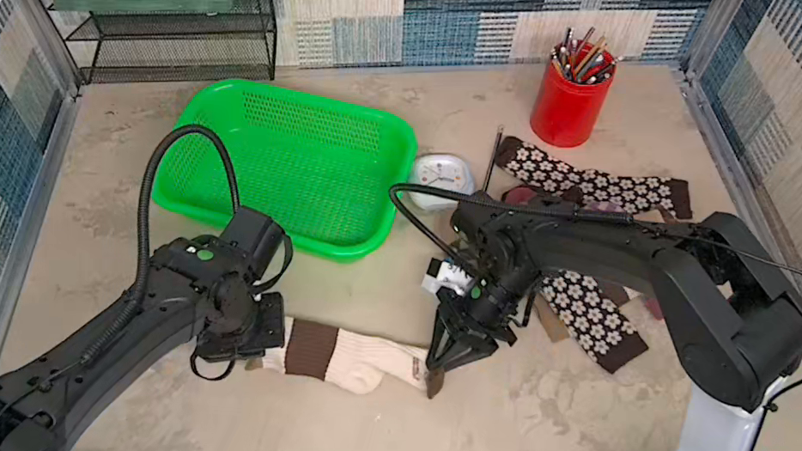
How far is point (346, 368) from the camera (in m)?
0.859
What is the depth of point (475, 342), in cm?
78.7
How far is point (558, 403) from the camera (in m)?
0.851
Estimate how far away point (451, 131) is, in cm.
113.1
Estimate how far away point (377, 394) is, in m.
0.857
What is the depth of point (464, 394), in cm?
86.1
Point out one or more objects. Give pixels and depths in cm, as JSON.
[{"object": "red pencil cup", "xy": [572, 97], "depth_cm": 104.3}]
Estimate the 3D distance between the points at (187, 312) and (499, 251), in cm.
34.2
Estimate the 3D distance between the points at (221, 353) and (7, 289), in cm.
47.3
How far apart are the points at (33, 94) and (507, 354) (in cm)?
89.5
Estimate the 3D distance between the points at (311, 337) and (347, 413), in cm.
10.7
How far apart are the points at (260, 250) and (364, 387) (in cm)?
28.7
